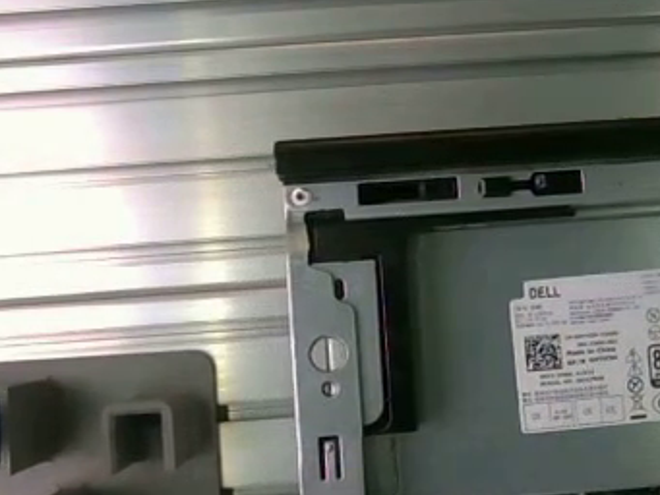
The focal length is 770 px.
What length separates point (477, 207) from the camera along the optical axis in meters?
0.20

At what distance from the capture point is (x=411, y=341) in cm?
20.7

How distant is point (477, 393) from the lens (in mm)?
209

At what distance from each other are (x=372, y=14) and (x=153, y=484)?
0.25 m

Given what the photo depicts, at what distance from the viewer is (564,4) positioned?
37.8 cm

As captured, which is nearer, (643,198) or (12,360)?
(643,198)

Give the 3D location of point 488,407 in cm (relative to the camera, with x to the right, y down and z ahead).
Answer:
(4.4, 4.4, 20.9)

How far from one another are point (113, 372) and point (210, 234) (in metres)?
0.08

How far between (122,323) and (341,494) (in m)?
0.21

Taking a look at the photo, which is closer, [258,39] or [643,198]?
[643,198]

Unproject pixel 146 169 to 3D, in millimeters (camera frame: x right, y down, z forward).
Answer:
(-89, -38, 384)

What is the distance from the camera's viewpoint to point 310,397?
0.648 ft

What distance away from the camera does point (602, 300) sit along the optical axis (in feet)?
0.69

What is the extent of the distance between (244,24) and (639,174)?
241 mm

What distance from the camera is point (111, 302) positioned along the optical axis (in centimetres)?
38.0

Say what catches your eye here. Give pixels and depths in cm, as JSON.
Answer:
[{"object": "grey power-supply box", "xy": [626, 354], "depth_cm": 20.8}, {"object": "grey holder", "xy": [49, 468], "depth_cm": 36.8}]

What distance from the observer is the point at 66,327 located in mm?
380

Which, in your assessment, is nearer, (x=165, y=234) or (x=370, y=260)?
(x=370, y=260)
